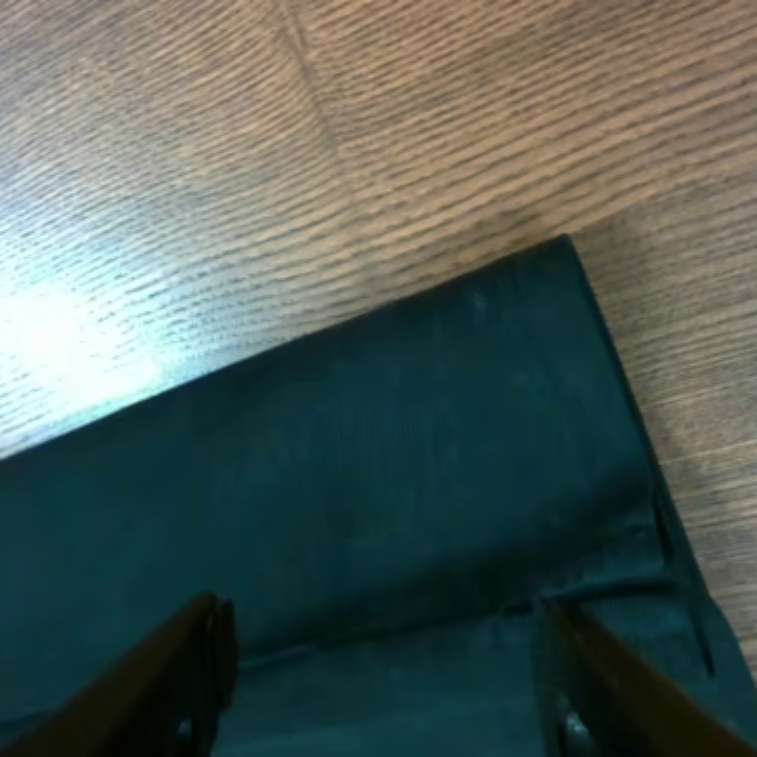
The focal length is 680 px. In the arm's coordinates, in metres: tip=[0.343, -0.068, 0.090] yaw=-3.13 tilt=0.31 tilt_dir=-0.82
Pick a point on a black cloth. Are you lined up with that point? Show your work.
Black cloth: at (396, 480)
Spot straight below the gripper: (458, 438)
Error right in the image ≈ -0.017 m
Error up in the image ≈ -0.014 m
Image right, in the arm's axes = (cos(yaw), sin(yaw)) = (cos(-3.13), sin(-3.13)) = (-1.000, -0.012)
Image up, in the arm's axes = (-sin(yaw), cos(yaw)) = (0.012, -1.000)
Move = error right × image right + error up × image up = -0.017 × (-1.000, -0.012) + (-0.014) × (0.012, -1.000) = (0.017, 0.014) m
Target = tip + move = (0.343, -0.068) + (0.017, 0.014) = (0.360, -0.054) m
Length of the move = √(0.017² + 0.014²) = 0.022 m
Lined up (within 0.02 m)? 0.022 ≥ 0.02, so no
